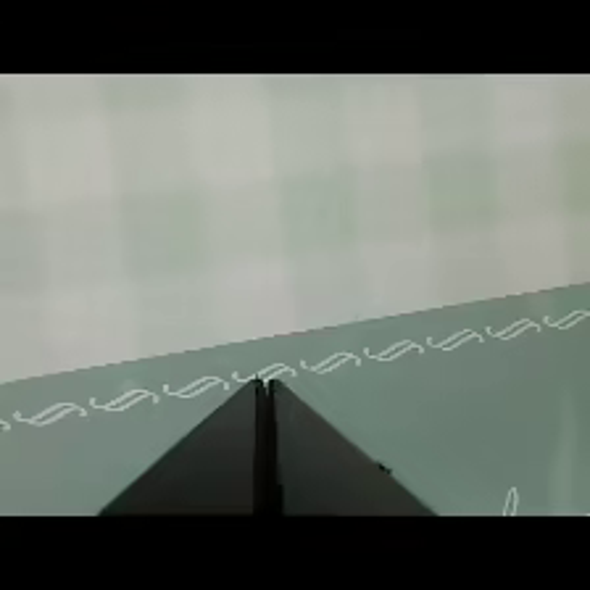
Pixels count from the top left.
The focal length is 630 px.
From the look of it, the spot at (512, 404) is 34.6 cm from the camera.
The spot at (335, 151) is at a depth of 31.7 cm.
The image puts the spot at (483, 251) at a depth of 33.6 cm.
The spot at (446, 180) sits 32.9 cm from the camera.
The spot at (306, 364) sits 32.2 cm from the camera.
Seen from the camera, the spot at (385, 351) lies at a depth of 33.0 cm.
